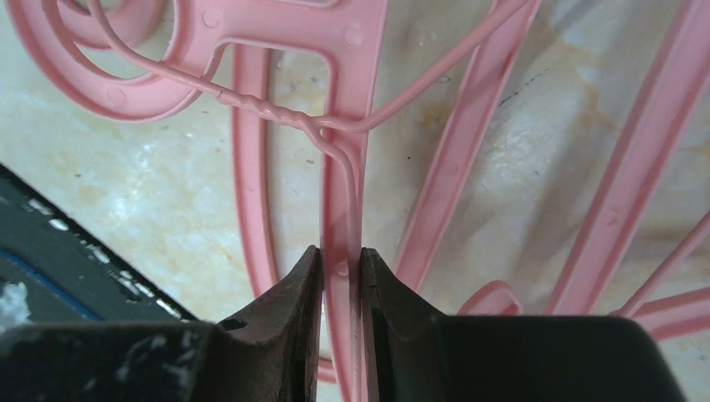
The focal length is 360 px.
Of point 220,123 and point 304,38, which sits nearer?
point 304,38

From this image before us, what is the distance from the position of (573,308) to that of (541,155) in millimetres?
78

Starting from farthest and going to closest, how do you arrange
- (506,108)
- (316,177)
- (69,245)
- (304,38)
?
(69,245), (316,177), (506,108), (304,38)

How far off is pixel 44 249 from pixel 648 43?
0.359 metres

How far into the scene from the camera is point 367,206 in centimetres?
18.2

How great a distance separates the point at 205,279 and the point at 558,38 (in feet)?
0.741

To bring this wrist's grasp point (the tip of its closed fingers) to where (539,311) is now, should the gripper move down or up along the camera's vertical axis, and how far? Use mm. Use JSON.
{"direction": "down", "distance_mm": 35}

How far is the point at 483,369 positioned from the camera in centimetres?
3.2

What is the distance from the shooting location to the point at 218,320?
244mm

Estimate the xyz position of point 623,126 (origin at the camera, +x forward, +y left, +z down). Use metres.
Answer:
(0.141, -0.106, -0.031)

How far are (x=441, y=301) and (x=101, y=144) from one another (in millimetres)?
210

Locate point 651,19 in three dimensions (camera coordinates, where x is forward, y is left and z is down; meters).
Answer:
(0.126, -0.104, -0.065)

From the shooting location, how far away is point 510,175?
6.29 inches

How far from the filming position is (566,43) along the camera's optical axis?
134mm

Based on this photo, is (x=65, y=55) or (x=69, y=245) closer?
(x=65, y=55)

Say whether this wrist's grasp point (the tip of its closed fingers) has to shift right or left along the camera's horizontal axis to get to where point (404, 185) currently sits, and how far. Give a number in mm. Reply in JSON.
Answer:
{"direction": "right", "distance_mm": 28}

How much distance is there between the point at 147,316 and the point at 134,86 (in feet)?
0.574

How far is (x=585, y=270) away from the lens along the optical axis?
16.5 centimetres

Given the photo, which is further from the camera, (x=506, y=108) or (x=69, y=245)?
(x=69, y=245)

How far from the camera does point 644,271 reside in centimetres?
16.4

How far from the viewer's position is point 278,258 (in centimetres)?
20.4

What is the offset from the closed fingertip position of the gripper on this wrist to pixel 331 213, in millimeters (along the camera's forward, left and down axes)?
(2, 6, -16)

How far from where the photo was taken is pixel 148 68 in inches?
5.71

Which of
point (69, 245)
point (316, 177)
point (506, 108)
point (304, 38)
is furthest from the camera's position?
point (69, 245)

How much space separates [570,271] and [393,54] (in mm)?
127

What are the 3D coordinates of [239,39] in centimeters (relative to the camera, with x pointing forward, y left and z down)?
(13.4, 4.3, -6.1)

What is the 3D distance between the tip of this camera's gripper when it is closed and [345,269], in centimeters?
0.7
